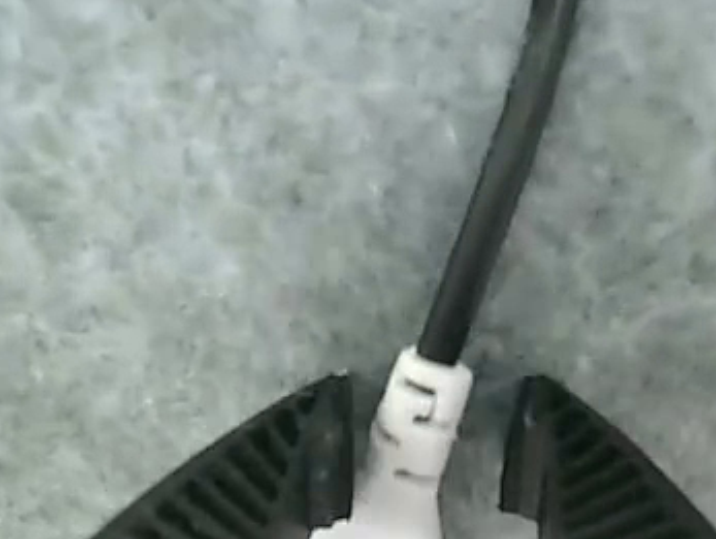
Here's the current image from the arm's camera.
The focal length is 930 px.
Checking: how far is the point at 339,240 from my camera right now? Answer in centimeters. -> It's about 12.8 centimeters away.
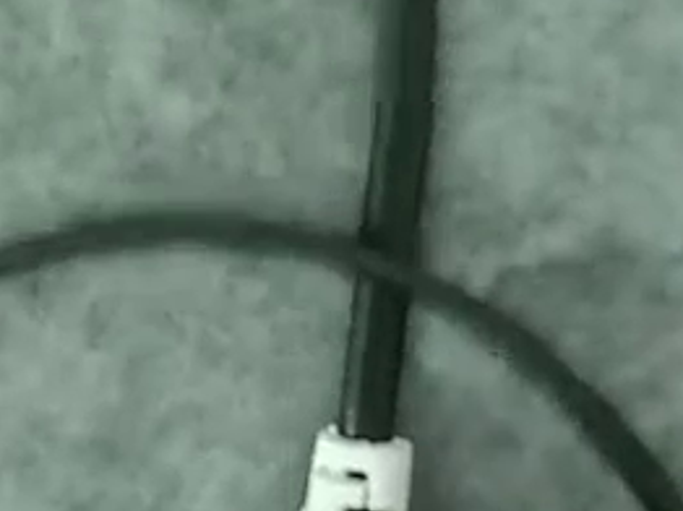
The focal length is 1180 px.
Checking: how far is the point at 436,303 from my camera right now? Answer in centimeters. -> It's about 9.8 centimeters away.
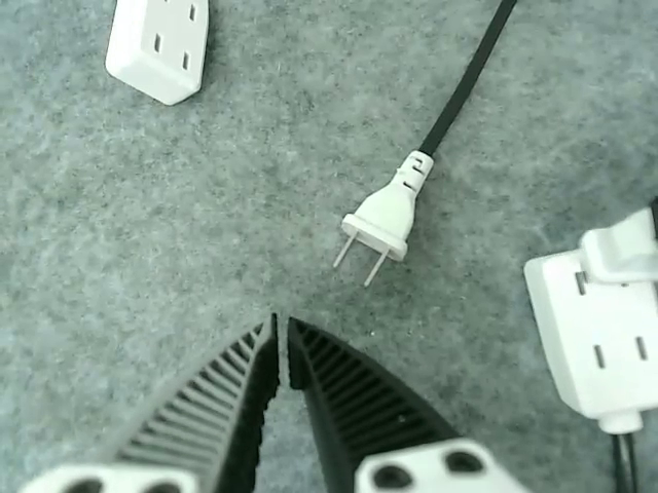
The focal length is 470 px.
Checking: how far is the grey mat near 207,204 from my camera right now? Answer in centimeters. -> It's about 16.5 centimeters away.
